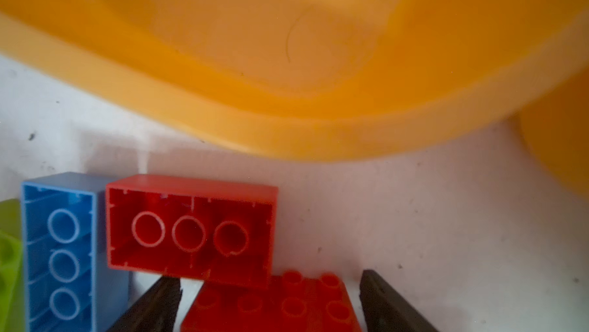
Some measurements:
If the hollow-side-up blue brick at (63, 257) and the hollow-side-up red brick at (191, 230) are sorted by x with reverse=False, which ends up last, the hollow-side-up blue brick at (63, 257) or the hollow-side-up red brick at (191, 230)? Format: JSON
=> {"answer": "the hollow-side-up red brick"}
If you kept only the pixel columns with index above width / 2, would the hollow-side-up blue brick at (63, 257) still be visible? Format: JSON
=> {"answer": "no"}
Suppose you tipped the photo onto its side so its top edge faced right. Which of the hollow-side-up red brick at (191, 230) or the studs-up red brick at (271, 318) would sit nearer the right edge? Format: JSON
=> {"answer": "the hollow-side-up red brick"}
